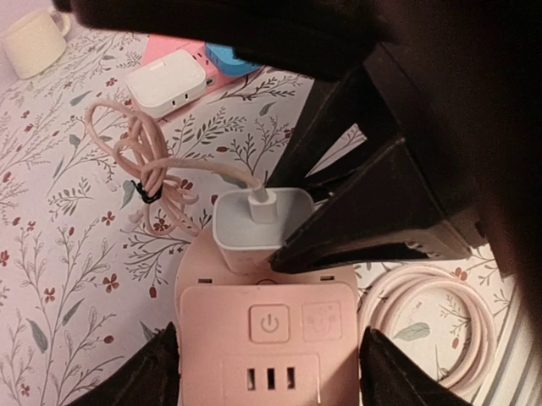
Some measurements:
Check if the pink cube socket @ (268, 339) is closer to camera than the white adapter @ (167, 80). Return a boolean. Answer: True
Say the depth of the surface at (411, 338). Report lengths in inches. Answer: 6.4
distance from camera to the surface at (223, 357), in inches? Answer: 3.2
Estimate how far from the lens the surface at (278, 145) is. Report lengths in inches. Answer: 9.6
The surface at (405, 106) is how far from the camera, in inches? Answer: 2.4
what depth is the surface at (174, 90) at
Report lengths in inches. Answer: 8.7
